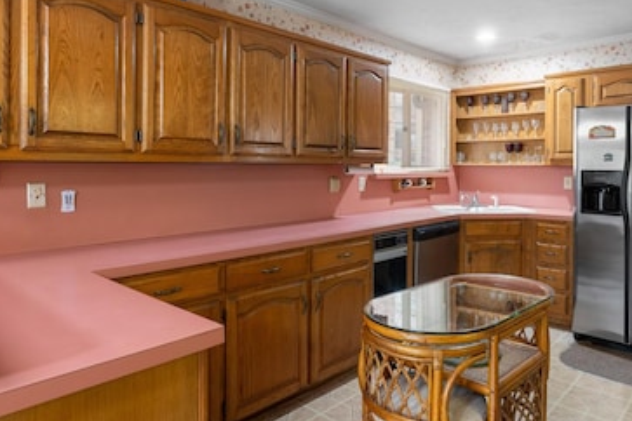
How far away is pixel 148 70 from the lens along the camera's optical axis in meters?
2.37

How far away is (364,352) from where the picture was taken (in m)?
1.64

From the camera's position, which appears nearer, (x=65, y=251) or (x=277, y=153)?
(x=65, y=251)

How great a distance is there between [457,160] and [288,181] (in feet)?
7.45

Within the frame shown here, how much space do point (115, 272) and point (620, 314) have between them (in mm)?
3257

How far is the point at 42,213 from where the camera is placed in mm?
2420

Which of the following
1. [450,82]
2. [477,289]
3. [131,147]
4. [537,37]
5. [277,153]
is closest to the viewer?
[477,289]

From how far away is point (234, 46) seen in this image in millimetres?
2644

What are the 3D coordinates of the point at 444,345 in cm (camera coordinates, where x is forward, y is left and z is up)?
(143, -41, -42)

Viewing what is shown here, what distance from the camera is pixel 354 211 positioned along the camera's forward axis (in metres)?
3.87

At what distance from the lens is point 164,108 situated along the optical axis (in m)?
2.44

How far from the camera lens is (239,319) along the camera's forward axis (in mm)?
2412

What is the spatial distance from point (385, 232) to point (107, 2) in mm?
2037

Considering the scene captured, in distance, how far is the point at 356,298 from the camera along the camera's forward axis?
118 inches

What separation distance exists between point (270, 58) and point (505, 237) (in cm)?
245

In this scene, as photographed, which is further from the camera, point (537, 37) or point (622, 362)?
point (537, 37)

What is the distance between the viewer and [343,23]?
3708 millimetres

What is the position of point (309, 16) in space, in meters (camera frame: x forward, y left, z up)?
(3.47, 0.03, 1.48)

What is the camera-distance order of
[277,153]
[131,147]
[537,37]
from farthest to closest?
[537,37] > [277,153] > [131,147]

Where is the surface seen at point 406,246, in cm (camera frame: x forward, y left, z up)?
(334, -68, -26)

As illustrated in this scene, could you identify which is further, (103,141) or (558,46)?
(558,46)

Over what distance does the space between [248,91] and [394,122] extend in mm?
1959

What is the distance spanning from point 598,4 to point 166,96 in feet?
9.75
